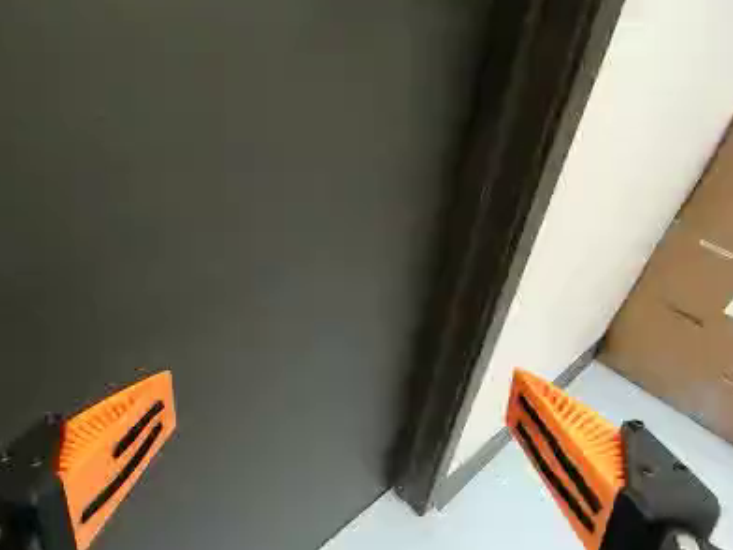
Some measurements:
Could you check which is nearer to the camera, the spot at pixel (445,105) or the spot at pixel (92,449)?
the spot at pixel (92,449)
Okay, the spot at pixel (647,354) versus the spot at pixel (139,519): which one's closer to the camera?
the spot at pixel (139,519)
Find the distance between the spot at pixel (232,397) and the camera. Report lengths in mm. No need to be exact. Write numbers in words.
four hundred sixty-one millimetres
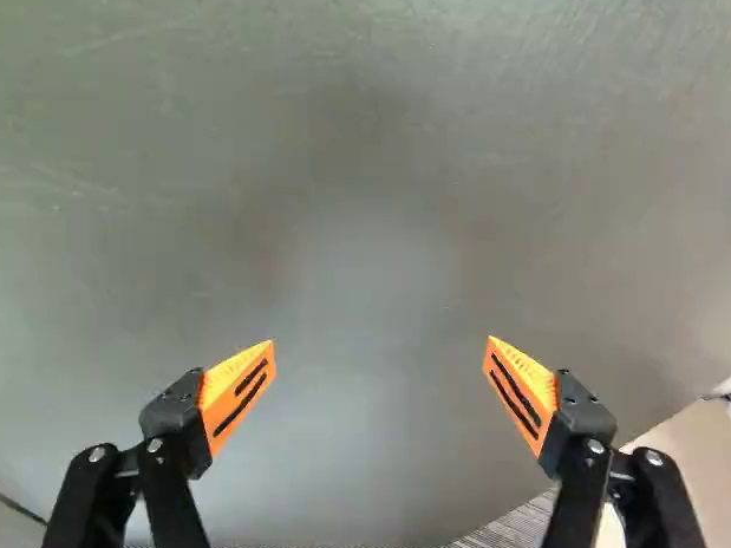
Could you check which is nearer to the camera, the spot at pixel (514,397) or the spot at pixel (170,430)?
the spot at pixel (170,430)
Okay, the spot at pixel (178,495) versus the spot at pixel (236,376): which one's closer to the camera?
the spot at pixel (178,495)
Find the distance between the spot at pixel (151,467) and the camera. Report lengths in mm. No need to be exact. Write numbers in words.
ninety-four millimetres
